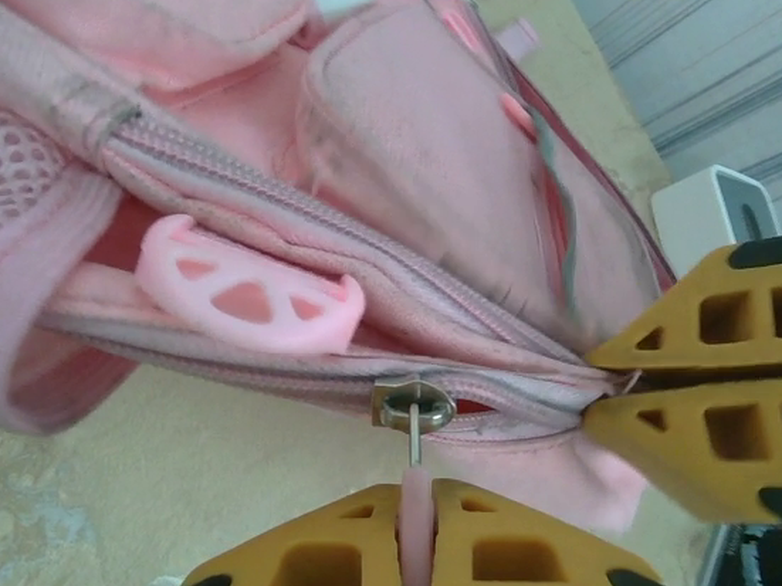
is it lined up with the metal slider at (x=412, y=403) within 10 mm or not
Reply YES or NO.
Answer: NO
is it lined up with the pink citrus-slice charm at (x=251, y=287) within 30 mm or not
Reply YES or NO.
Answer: NO
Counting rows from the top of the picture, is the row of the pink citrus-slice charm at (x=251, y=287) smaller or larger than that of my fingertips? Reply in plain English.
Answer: The row number is smaller for the pink citrus-slice charm at (x=251, y=287).
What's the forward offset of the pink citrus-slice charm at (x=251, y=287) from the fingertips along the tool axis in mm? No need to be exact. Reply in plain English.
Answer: Roughly 8 mm ahead of the tips.
